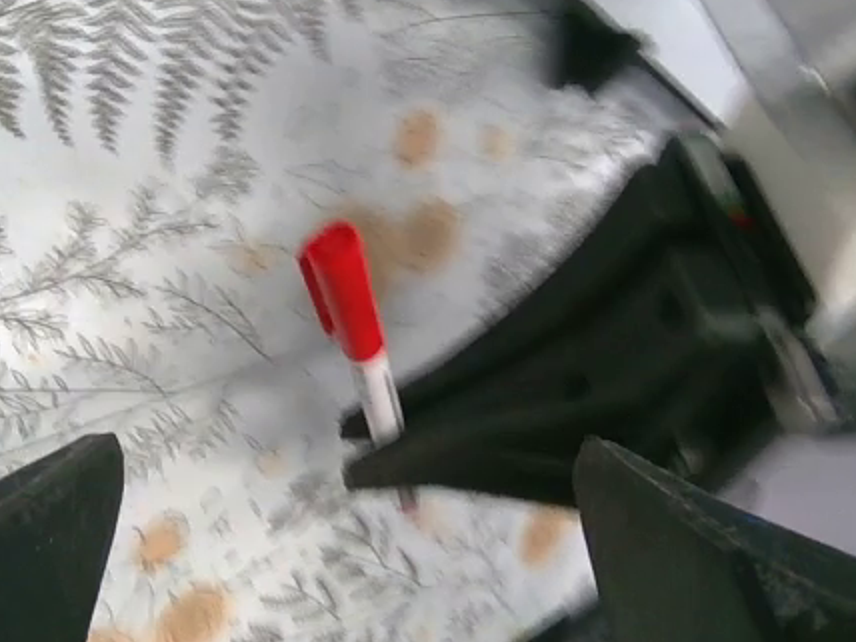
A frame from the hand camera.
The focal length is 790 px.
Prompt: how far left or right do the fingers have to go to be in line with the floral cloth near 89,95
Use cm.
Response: Left by 7.2 centimetres.

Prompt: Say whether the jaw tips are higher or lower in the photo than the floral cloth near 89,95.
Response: Lower.

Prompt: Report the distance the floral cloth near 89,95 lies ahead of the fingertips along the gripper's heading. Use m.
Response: About 0.110 metres.

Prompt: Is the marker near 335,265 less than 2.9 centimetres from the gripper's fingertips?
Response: No.

